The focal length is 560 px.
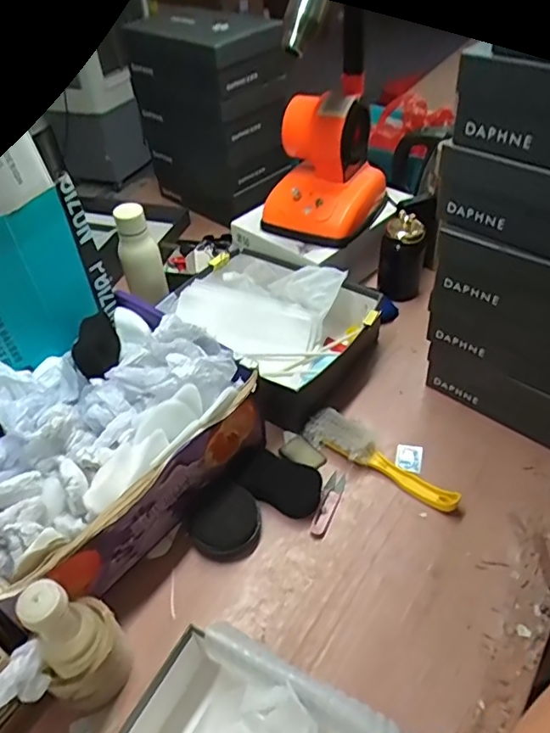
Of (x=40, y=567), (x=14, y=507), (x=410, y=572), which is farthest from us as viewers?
(x=410, y=572)

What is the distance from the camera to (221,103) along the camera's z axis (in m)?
1.00

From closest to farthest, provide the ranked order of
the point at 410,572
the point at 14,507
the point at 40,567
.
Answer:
the point at 40,567 < the point at 14,507 < the point at 410,572

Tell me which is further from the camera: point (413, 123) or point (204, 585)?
point (413, 123)

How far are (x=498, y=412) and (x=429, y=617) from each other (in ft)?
1.03

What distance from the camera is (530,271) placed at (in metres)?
0.64

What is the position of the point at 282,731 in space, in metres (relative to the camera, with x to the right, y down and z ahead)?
(0.006, 0.325, 0.496)

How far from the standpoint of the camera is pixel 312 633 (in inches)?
24.86

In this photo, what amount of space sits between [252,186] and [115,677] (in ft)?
2.96

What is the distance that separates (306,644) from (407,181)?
2.739 feet

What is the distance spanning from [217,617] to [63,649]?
18.4cm

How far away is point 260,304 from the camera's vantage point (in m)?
0.93

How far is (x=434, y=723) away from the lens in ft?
1.84

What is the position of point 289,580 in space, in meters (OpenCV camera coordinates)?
(0.018, 0.260, 0.675)

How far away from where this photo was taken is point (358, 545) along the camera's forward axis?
700 millimetres

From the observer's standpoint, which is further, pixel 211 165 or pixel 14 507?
pixel 211 165

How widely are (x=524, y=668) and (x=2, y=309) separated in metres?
0.73

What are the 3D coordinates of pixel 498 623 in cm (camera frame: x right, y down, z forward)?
(25.0, 28.8, 62.1)

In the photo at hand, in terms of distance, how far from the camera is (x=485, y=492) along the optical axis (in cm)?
73.8

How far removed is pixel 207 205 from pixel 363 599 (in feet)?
2.90

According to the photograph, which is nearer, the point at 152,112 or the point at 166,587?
the point at 166,587

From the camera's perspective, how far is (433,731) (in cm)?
55.7

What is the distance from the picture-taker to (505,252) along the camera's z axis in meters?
0.64
